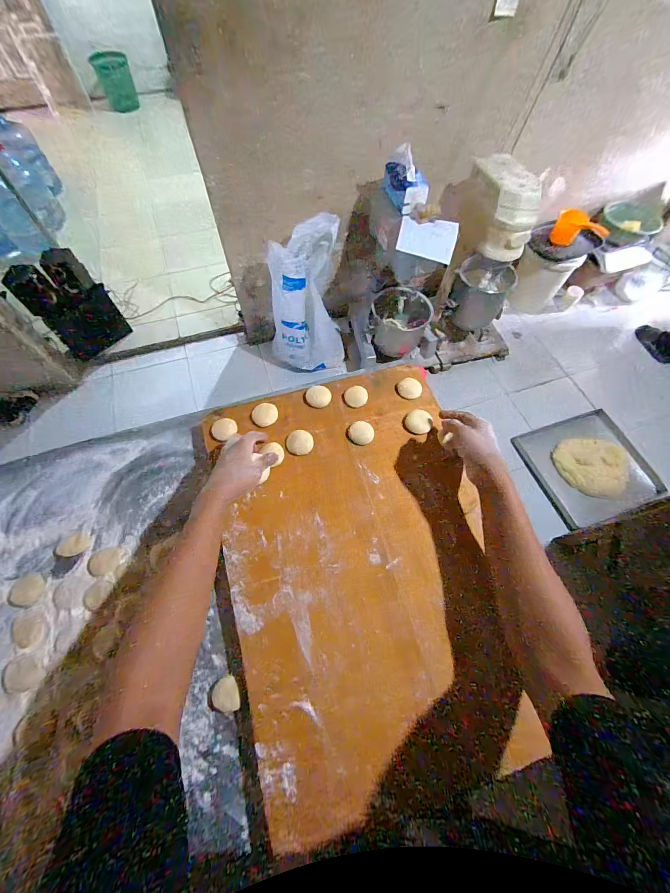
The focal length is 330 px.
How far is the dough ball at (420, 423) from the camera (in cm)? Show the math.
Edge pixels: (403, 423), (433, 423)
True size ~ 5.3 cm
Size in the image = 433 - 403 = 30 px
Distance = focal length * true size / size in the image = 330 * 5.3 / 30 = 58.3 cm
